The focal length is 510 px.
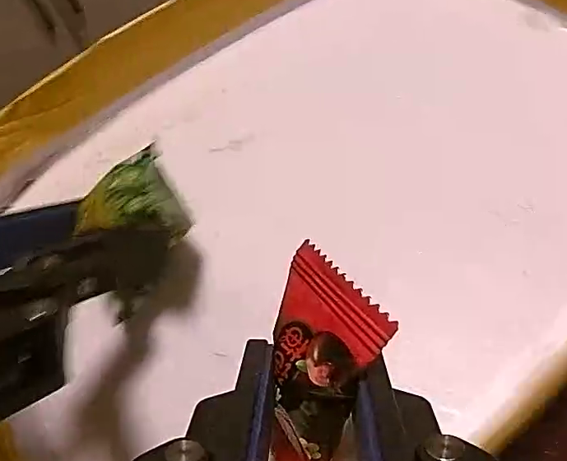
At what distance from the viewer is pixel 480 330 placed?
152 mm

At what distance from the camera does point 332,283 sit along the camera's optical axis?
0.12 meters

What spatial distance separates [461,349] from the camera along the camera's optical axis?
150 mm

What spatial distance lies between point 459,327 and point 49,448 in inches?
5.92

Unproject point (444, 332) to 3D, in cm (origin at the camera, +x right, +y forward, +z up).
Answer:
(5.1, 15.5, -3.3)

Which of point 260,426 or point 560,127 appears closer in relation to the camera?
point 260,426

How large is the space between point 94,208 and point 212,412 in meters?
0.10

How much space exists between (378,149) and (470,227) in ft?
0.17

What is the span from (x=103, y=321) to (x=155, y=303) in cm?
2.3

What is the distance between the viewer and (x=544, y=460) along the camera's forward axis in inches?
4.94

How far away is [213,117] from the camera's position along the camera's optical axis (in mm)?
237

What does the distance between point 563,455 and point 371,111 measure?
160 millimetres

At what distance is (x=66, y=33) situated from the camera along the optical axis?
828 mm

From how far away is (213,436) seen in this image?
0.09 m

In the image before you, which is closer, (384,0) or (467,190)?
(467,190)

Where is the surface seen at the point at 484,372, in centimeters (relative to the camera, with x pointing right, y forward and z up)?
(6.1, 14.3, -4.4)

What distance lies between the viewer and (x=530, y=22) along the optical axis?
0.23m

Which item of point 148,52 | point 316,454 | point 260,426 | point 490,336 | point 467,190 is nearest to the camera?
point 260,426

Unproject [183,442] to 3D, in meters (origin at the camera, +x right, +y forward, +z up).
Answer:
(-0.018, 0.082, -0.037)

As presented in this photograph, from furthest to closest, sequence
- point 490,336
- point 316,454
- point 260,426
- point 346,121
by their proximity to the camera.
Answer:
point 346,121 > point 490,336 > point 316,454 > point 260,426

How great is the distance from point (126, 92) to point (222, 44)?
0.06 metres

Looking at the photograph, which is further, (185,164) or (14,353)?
(185,164)

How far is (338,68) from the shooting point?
0.788ft
